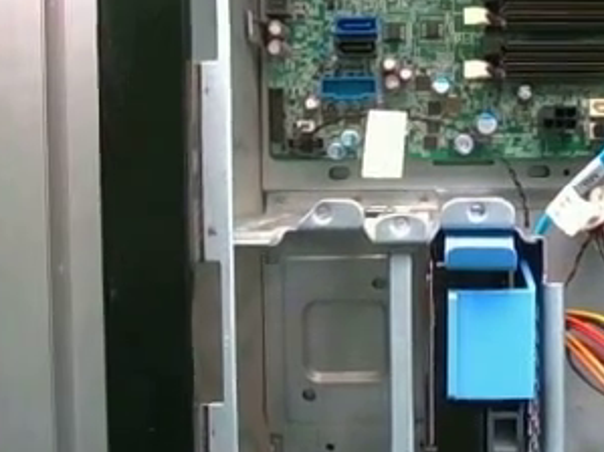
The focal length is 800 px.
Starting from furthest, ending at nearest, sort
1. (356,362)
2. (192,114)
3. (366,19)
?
(356,362) → (366,19) → (192,114)

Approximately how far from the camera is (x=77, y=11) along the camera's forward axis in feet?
1.183

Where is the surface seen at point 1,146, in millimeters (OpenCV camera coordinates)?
(-128, -35, 370)

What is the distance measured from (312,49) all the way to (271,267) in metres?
0.094

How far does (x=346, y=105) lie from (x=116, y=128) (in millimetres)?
160

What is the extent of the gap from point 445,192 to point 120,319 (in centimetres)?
17.9

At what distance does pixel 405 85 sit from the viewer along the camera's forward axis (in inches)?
12.61

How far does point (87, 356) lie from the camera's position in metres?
0.372

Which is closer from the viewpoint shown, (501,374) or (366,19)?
(501,374)

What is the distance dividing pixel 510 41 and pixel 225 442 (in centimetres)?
20.0

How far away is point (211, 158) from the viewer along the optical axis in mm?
182

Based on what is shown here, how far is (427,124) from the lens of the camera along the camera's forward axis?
0.321 meters

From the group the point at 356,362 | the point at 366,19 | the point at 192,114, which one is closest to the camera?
the point at 192,114

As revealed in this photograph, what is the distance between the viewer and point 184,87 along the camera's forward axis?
17.5 centimetres

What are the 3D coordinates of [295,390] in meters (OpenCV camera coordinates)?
(-0.002, 0.071, 0.352)

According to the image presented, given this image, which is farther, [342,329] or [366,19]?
[342,329]

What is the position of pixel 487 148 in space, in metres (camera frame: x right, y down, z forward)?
(0.076, -0.032, 0.318)

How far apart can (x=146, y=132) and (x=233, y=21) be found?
0.430ft

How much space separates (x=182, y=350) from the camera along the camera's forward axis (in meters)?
0.179

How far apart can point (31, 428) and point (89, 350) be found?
0.044 m

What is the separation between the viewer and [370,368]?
0.347 m

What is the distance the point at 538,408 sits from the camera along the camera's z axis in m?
0.194

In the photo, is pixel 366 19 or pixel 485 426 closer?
pixel 485 426
